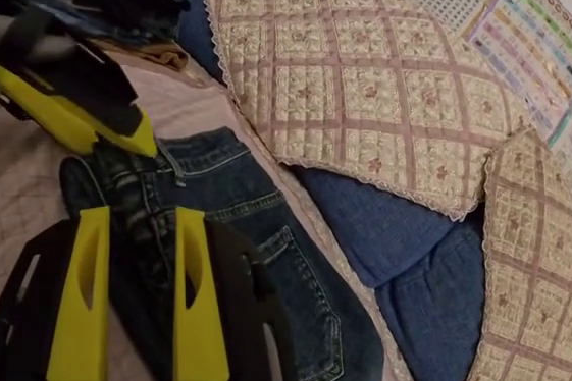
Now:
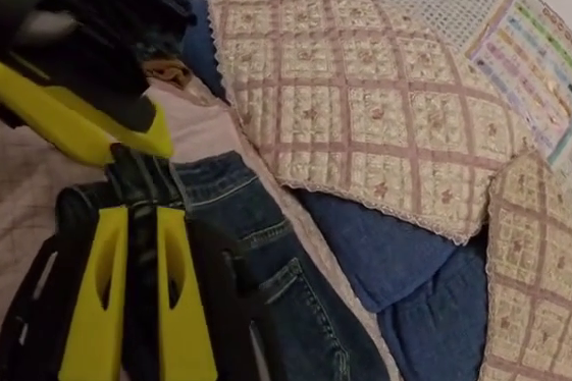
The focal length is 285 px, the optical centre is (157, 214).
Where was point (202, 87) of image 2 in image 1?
[199, 69]
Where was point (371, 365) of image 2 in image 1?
[363, 330]
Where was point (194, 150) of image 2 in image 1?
[188, 127]
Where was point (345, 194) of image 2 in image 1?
[340, 169]
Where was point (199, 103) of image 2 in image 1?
[195, 85]
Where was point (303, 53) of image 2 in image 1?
[297, 34]
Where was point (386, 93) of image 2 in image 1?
[380, 71]
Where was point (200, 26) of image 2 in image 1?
[195, 11]
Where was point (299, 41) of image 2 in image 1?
[293, 22]
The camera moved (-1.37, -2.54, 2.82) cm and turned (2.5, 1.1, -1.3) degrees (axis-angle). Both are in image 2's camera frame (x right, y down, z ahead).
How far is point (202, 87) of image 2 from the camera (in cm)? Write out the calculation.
In image 1: (199, 69)
Lens distortion: too large to triangulate
Depth ≈ 91.4 cm
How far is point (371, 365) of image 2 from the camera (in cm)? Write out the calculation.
In image 1: (363, 330)
Lens distortion: too large to triangulate
Depth ≈ 29.6 cm
